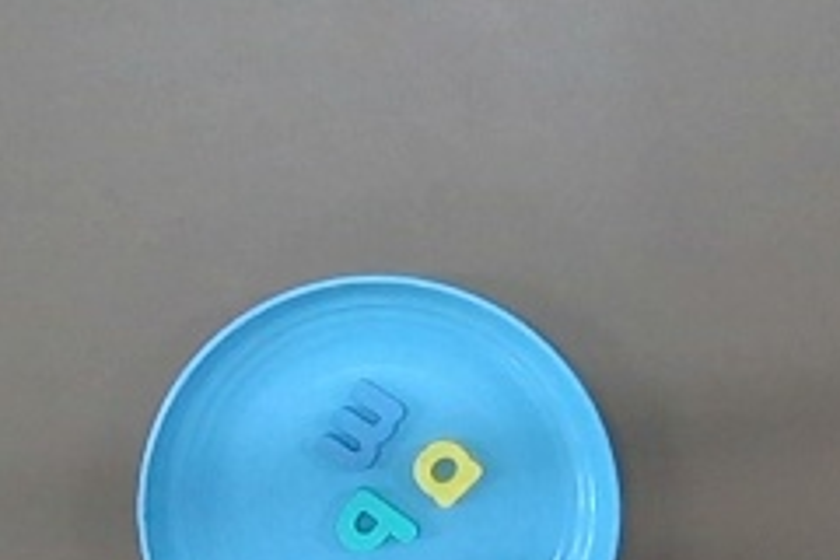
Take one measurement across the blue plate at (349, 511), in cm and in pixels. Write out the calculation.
True size ~ 19.6 cm
Edge pixels: (141, 511), (617, 511)
Size in the image = 617 - 141 = 476 px
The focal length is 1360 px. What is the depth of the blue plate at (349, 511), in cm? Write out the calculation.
Depth = focal length * true size / size in the image = 1360 * 19.6 / 476 = 56.0 cm
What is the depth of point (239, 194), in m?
0.563
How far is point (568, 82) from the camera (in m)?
0.558
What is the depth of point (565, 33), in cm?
55.5
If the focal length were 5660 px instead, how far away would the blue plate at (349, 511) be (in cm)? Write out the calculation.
Depth = focal length * true size / size in the image = 5660 * 19.6 / 476 = 233.1 cm
